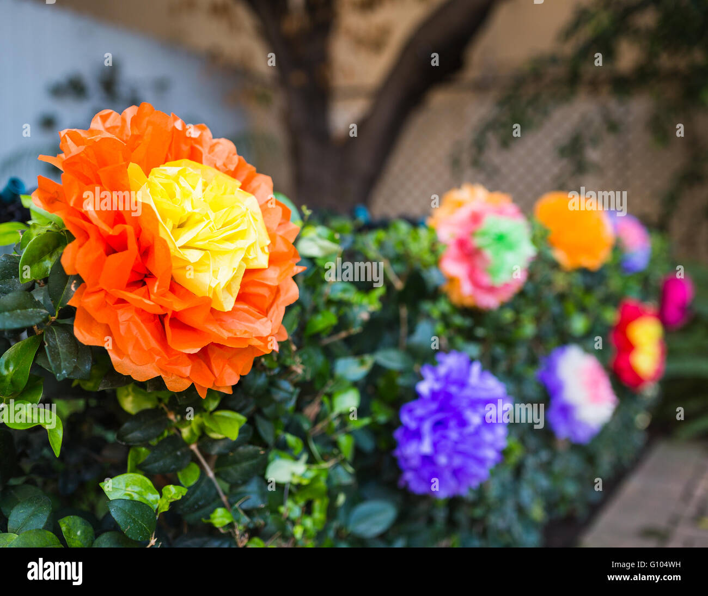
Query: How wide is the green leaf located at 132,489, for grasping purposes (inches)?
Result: roughly 1.0 inches
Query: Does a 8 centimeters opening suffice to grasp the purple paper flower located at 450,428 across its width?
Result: no
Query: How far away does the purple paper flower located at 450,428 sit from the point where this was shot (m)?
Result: roughly 1.114 meters
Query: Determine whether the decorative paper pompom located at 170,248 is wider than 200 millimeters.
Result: yes
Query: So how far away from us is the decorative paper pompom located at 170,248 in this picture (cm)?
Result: roughly 71.2 centimeters
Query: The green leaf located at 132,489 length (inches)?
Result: roughly 2.3 inches
